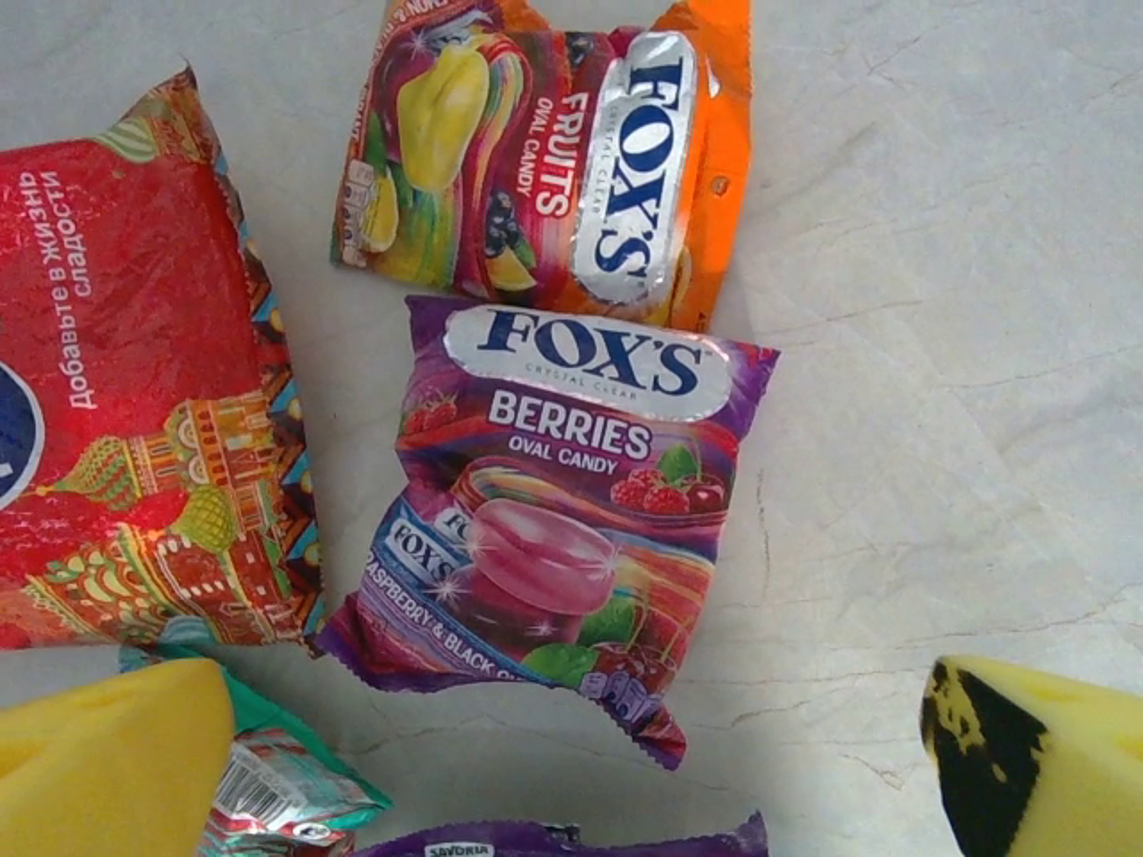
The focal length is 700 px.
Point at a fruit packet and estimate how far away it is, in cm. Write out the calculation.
Position in the image: (533, 165)
Edge pixels: (357, 113), (747, 169)
Size in pixels = sqrt((747 - 357)^2 + (169 - 113)^2) = 394 px
True size: about 14.5 cm
Distance = focal length * true size / size in pixels = 700 * 14.5 / 394 = 25.8 cm
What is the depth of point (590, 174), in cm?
23.8
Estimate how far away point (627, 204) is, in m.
0.243
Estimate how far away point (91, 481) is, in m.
0.234
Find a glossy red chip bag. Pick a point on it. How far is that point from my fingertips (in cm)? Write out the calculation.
Where the fingertips would meet: pixel (574, 695), depth: about 9.3 cm
Glossy red chip bag: pixel (156, 504), depth: about 23.8 cm
Forward = object depth - fingertip depth = 23.8 - 9.3 = 14.5 cm
Right of the fingertips: about -14.1 cm
Down from the fingertips: about -1.0 cm
Distance = sqrt(forward^2 + right^2 + down^2) = sqrt(14.5^2 + (-14.1)^2 + (-1.0)^2) = 20.2 cm
